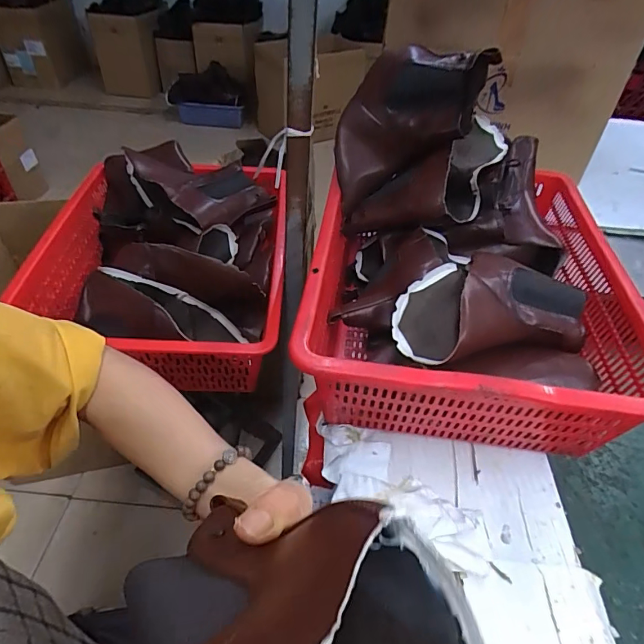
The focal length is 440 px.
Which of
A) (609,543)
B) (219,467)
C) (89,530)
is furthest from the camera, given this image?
(89,530)

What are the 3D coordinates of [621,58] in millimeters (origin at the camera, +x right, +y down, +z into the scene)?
(542, -477, 801)

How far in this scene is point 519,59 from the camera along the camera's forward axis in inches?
32.06

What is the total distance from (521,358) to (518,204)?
281mm

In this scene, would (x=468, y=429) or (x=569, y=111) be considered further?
(x=569, y=111)

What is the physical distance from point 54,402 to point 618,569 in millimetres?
566

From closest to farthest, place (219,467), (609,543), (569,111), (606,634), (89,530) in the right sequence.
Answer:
(219,467) → (606,634) → (609,543) → (569,111) → (89,530)

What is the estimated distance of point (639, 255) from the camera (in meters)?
0.823

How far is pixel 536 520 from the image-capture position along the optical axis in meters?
0.459

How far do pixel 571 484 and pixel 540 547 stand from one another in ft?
0.415

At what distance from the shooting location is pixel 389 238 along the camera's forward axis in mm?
632

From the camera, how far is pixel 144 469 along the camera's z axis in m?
0.350

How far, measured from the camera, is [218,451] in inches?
13.42

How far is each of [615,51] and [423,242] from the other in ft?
1.964

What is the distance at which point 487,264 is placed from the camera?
1.701 feet

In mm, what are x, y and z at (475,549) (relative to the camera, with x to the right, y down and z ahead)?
(149, 220, 429)

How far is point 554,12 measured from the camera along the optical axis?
0.768 meters

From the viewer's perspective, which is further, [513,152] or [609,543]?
[513,152]

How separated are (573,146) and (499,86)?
8.16 inches

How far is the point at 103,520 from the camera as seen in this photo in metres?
1.165

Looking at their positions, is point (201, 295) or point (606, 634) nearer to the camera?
point (606, 634)

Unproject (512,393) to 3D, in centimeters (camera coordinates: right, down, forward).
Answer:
(16.7, 6.3, 38.9)

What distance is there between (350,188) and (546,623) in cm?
56.2
